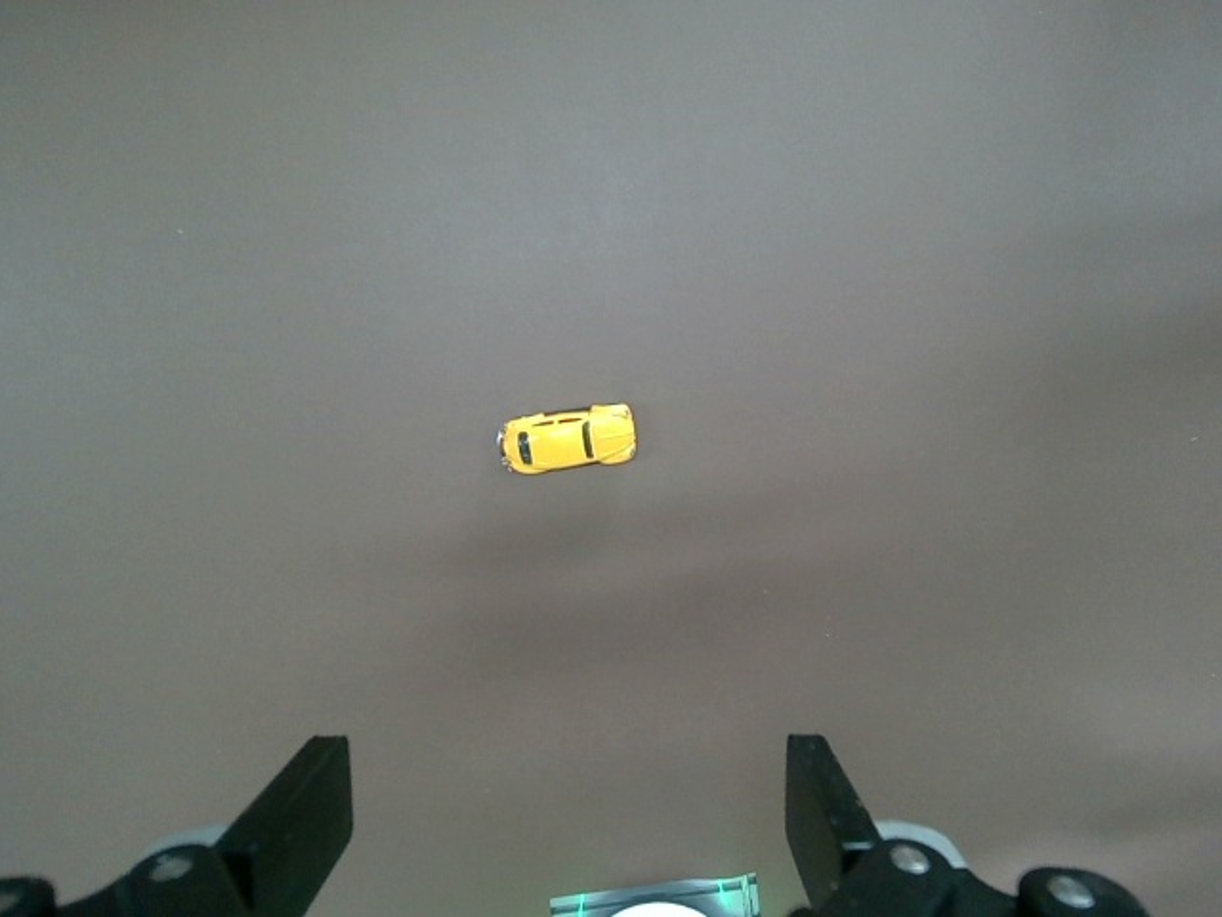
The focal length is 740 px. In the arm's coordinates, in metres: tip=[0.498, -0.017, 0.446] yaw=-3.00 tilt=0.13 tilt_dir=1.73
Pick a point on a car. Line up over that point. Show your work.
Car: at (596, 434)
Spot straight below the gripper: (602, 430)
Error right in the image ≈ -0.005 m
Error up in the image ≈ -0.002 m
Image right, in the arm's axes = (cos(yaw), sin(yaw)) = (cos(-3.00), sin(-3.00)) = (-0.990, -0.141)
Image up, in the arm's axes = (-sin(yaw), cos(yaw)) = (0.141, -0.990)
Move = error right × image right + error up × image up = -0.005 × (-0.990, -0.141) + (-0.002) × (0.141, -0.990) = (0.005, 0.003) m
Goal = tip + move = (0.498, -0.017) + (0.005, 0.003) = (0.503, -0.014) m
Distance to move = √(0.005² + 0.003²) = 0.006 m
Lined up already (within 0.02 m)? 0.006 < 0.02, so yes
